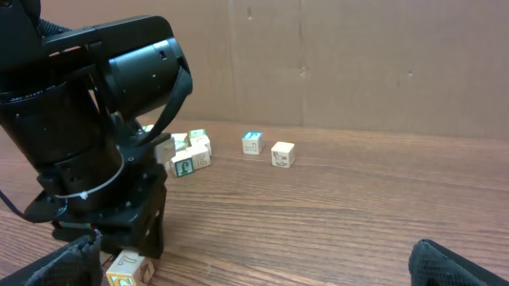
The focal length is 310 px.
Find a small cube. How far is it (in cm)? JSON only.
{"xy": [130, 271], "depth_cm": 29.1}
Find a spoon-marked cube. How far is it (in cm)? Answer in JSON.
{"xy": [251, 138], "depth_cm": 53.8}
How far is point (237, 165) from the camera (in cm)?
52.0
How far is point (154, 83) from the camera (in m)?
0.22
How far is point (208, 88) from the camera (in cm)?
69.6
